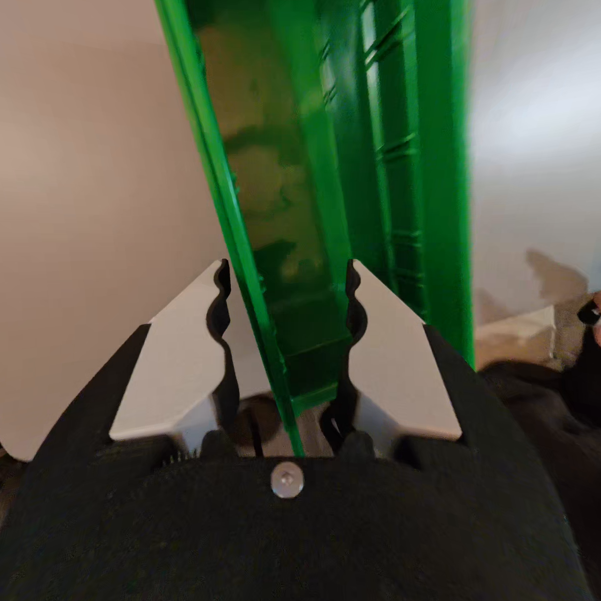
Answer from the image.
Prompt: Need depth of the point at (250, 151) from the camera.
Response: 17.1 cm

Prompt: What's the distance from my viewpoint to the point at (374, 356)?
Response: 8.2 cm

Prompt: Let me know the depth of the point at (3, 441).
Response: 26.5 cm

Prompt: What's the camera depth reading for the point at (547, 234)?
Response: 38.5 cm

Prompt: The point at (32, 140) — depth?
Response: 21.0 cm

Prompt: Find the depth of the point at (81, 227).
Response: 23.6 cm

